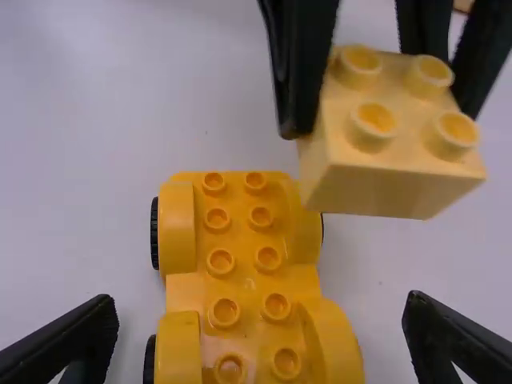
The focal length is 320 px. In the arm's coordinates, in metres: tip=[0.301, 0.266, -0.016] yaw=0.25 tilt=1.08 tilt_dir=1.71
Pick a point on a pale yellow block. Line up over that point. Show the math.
Pale yellow block: at (392, 190)
Going straight down, the gripper lands at: (259, 310)
Offset right in the picture ≈ 0.018 m
Offset up in the picture ≈ 0.011 m
Picture right, in the arm's axes = (cos(yaw), sin(yaw)) = (cos(0.25), sin(0.25)) = (0.969, 0.247)
Picture up, in the arm's axes = (-sin(yaw), cos(yaw)) = (-0.247, 0.969)
Move = offset right × picture right + offset up × picture up = 0.018 × (0.969, 0.247) + 0.011 × (-0.247, 0.969) = (0.015, 0.015) m
Goal = tip + move = (0.301, 0.266) + (0.015, 0.015) = (0.316, 0.281) m
Length of the move = √(0.015² + 0.015²) = 0.021 m
Lined up already (within 0.02 m)? 0.021 ≥ 0.02, so no
